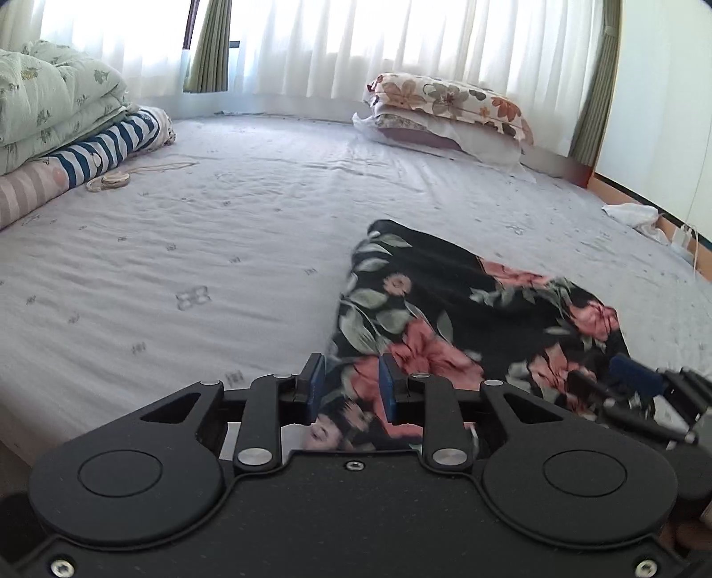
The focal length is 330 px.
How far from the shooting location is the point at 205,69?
4.411ft

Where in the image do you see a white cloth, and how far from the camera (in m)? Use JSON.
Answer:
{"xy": [632, 214], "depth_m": 0.988}

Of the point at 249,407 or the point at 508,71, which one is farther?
the point at 508,71

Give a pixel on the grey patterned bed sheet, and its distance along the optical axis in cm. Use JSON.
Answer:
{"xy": [200, 249], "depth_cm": 35.5}

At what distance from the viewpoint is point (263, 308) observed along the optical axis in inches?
11.20

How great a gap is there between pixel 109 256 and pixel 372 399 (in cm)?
33.3

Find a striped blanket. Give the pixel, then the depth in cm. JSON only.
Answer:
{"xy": [95, 157], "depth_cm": 52.3}

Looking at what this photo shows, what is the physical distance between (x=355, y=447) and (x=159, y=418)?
0.388ft

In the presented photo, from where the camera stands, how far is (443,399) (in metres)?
0.09

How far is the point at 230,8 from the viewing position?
4.004 ft

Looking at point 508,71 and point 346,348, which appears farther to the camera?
point 508,71

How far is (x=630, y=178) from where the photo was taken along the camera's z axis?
3.928 ft

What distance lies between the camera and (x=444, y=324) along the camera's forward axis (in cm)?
27.7

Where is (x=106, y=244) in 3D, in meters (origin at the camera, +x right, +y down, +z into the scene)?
(-0.311, -0.042, 0.329)

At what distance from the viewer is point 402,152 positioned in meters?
1.16

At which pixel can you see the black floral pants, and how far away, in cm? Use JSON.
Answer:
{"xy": [467, 311], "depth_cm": 30.0}

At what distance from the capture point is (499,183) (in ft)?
3.28

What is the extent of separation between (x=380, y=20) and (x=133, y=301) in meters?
1.79

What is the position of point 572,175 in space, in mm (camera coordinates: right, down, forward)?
(1354, -640, 1678)

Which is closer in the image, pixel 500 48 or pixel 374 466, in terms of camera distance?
pixel 374 466

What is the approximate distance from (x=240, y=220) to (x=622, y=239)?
1.05 metres
